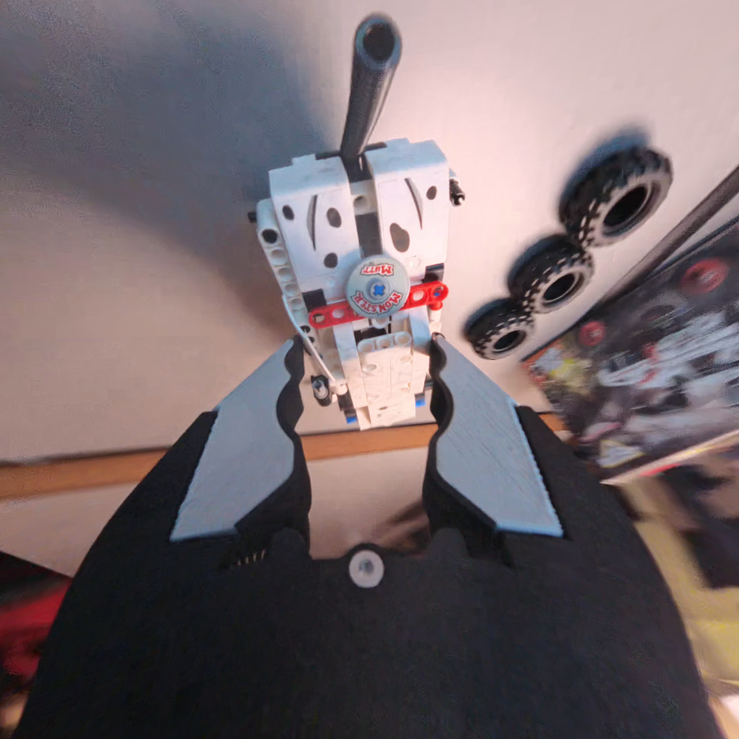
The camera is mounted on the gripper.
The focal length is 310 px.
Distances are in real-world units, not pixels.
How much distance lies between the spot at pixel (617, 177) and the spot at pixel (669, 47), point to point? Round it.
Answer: 2 inches.
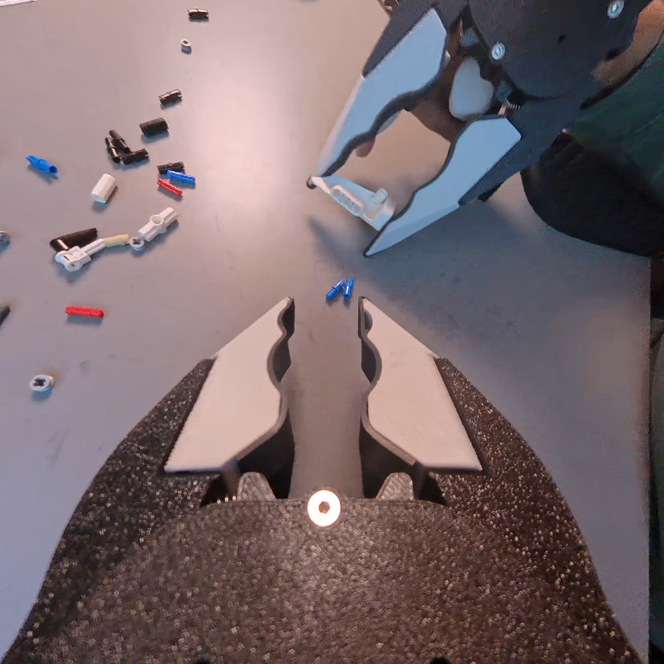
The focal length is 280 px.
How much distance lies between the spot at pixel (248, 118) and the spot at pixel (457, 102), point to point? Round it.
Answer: 6 inches.
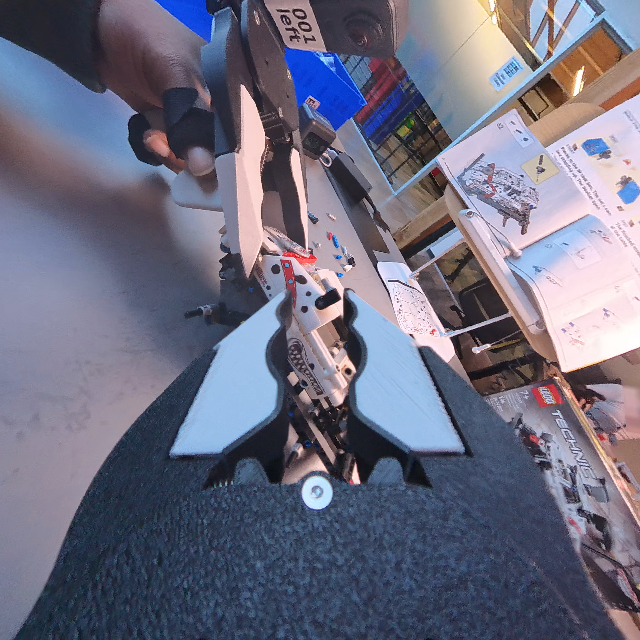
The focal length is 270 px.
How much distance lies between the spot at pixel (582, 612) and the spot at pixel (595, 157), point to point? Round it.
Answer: 22 inches.
